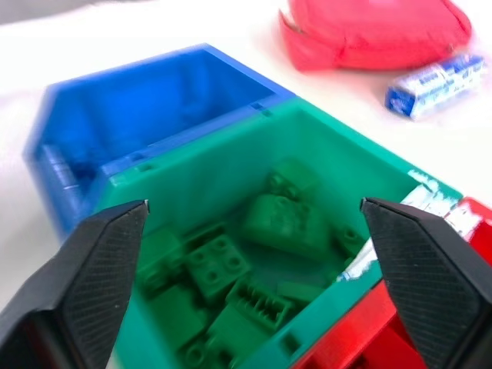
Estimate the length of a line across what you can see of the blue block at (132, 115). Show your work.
True size ≈ 17.9 cm
Edge pixels: (34, 176), (228, 56)
Size in the image = √((228 - 34)² + (176 - 56)²) = 228 px
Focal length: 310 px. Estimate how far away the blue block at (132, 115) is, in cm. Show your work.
Distance from the camera = focal length · true size / size in the image = 310 · 17.9 / 228 = 24.3 cm
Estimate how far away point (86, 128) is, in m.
0.243
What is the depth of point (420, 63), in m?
0.397
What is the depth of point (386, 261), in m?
0.087
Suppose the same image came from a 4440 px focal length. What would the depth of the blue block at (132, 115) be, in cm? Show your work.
Distance from the camera = focal length · true size / size in the image = 4440 · 17.9 / 228 = 348.6 cm
